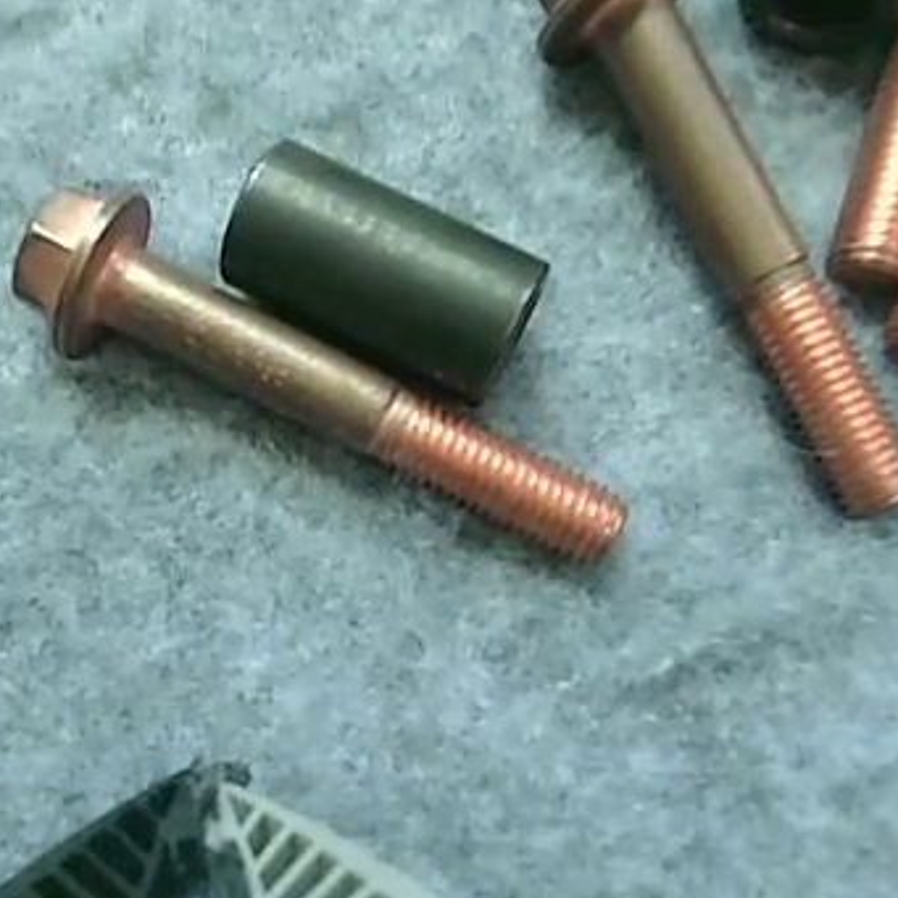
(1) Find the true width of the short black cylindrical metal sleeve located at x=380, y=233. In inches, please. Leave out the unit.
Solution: 0.7
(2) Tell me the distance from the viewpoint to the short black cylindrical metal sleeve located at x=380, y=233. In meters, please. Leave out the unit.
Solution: 0.132
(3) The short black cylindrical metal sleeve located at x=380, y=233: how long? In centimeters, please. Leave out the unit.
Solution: 3.5
